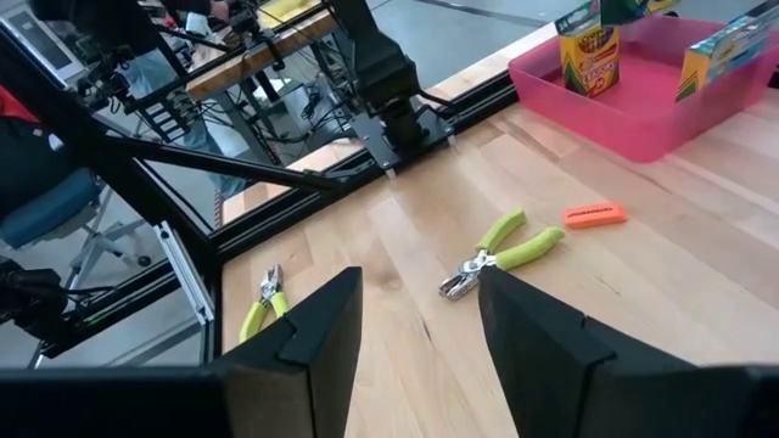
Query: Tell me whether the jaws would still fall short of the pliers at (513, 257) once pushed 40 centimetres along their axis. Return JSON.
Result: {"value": false}
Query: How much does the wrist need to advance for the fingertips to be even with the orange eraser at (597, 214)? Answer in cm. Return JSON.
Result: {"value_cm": 27.9}
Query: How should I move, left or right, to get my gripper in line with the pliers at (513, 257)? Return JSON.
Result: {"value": "right"}
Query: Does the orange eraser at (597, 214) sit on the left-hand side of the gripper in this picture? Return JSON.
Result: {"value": false}
